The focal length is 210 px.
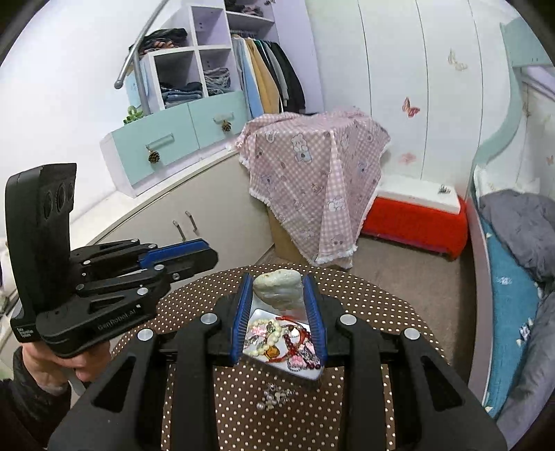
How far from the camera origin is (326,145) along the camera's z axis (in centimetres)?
78.1

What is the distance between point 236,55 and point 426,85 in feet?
3.729

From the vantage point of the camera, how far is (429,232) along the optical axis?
105.7 cm

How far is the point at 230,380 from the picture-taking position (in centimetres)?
23.5

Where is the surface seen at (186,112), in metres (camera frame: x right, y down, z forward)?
(-0.396, -0.500, 0.783)

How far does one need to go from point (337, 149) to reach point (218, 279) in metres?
0.651

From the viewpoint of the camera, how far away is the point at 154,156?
71.1 cm

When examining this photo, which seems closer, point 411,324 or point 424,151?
point 411,324

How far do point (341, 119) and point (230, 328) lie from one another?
43.36 inches

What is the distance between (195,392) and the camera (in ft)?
0.139

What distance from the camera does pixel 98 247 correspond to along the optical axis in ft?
0.476

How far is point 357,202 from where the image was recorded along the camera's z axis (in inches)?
42.73

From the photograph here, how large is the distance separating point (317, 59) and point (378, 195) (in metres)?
1.011

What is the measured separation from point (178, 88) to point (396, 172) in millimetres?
1429

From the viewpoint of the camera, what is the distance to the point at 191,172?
2.672 feet

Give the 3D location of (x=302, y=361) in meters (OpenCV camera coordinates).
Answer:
(0.034, 0.179, 0.243)

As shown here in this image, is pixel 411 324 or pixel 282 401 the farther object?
pixel 411 324

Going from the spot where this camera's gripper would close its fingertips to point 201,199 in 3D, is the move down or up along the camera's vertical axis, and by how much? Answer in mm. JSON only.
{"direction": "up", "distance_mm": 152}

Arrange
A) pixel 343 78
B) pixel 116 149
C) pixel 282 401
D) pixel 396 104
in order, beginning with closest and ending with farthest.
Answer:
pixel 282 401, pixel 116 149, pixel 396 104, pixel 343 78

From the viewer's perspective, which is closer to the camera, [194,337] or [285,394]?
[194,337]

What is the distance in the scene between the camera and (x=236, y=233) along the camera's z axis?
1.109 meters

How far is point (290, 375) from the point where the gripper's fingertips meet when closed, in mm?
143

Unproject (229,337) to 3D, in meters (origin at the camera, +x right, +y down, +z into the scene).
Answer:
(-0.017, 0.041, 0.071)

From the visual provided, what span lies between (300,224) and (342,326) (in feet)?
3.275

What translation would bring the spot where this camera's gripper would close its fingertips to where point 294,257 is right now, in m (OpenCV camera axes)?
(0.107, 0.151, 1.170)

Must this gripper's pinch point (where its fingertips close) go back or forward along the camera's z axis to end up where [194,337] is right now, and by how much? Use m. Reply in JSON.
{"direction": "back", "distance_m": 0.063}

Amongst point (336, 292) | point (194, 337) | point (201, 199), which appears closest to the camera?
point (194, 337)
